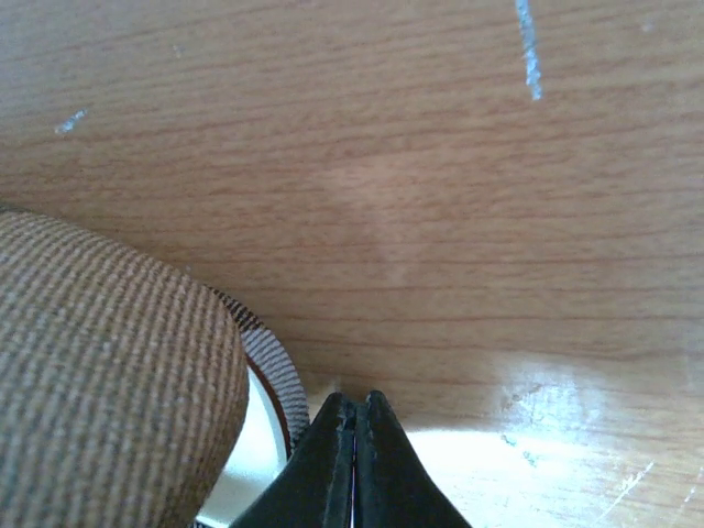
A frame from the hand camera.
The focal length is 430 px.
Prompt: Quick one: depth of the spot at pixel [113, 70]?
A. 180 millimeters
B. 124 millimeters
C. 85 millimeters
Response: C

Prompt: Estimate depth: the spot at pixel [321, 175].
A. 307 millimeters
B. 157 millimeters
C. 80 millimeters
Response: C

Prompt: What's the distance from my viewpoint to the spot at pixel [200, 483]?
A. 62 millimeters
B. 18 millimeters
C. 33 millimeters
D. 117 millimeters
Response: A

